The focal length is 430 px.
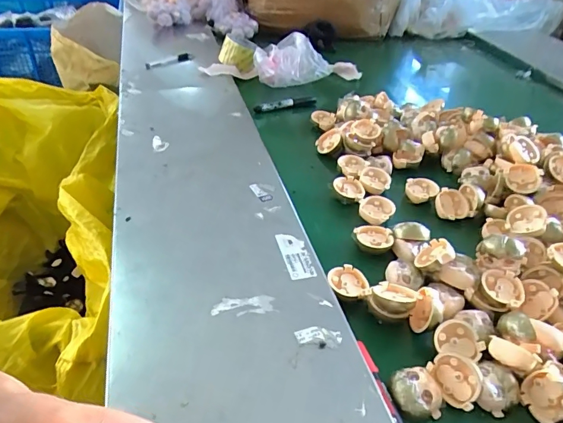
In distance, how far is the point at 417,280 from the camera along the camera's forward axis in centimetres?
52.2

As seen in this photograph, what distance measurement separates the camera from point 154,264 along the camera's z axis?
0.531 meters

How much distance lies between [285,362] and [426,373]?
139 mm

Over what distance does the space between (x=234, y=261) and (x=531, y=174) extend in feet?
1.495

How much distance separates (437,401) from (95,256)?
1.612 ft

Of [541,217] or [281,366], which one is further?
[541,217]

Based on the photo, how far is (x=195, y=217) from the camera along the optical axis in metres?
0.597

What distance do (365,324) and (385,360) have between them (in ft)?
0.151

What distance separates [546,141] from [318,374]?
1.968 feet

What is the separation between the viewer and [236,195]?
627 mm

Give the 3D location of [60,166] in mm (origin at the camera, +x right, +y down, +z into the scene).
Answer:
(-515, -105, 1004)

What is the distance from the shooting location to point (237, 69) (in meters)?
0.963

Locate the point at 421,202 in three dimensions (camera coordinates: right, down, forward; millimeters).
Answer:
(214, -13, 658)

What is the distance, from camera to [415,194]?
65.9 centimetres

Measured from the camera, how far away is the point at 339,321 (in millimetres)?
455

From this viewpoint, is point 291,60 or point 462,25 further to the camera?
point 462,25

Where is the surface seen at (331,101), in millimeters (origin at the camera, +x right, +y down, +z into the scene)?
(114, -251, 986)

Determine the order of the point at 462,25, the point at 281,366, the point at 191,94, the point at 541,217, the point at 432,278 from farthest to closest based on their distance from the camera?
the point at 462,25
the point at 191,94
the point at 541,217
the point at 432,278
the point at 281,366

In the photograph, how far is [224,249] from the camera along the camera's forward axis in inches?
21.01

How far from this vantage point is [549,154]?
0.685m

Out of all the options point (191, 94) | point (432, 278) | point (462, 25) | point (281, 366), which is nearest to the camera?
point (281, 366)

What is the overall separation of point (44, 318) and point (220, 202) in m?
0.308

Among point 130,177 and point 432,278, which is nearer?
point 432,278
